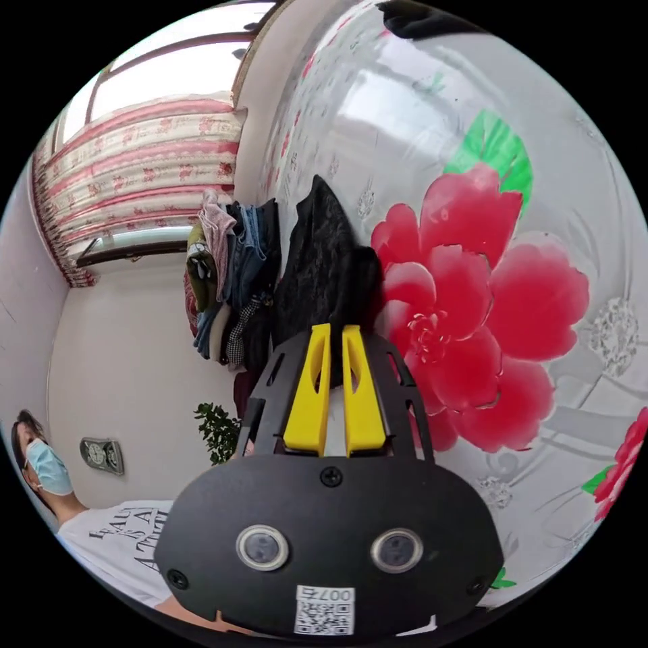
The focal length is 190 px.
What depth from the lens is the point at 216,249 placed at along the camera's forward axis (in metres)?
0.579

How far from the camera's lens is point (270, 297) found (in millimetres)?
858

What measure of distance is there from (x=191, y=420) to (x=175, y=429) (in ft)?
0.640

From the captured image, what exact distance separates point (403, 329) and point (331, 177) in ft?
1.003

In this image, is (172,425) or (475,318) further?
(172,425)

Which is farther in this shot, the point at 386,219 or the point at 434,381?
the point at 386,219

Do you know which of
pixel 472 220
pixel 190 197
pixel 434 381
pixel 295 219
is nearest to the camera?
pixel 472 220

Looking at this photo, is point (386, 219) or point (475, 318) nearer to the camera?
point (475, 318)

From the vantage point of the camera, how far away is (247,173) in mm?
1281

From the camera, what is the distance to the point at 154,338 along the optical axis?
1.491 m

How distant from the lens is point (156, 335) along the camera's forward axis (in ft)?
4.956

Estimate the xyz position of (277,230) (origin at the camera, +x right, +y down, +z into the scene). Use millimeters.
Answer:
(-200, -414, 712)

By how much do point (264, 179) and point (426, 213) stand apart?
1.757 m

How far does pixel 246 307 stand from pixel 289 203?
20.14 inches

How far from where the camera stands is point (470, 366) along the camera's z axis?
10.6 cm

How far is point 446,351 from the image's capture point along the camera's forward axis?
0.124 m

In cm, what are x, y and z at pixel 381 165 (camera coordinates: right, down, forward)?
(6.5, -19.1, 16.4)

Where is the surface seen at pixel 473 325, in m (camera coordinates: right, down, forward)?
(0.098, -0.003, 0.103)

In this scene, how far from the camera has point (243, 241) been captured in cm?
60.1

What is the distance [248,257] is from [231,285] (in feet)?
0.551

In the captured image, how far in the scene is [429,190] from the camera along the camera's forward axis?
118 mm

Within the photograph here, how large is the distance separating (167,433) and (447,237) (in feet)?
6.987

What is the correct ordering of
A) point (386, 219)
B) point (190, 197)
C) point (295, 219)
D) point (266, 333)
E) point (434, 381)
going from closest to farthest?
point (434, 381) < point (386, 219) < point (295, 219) < point (266, 333) < point (190, 197)
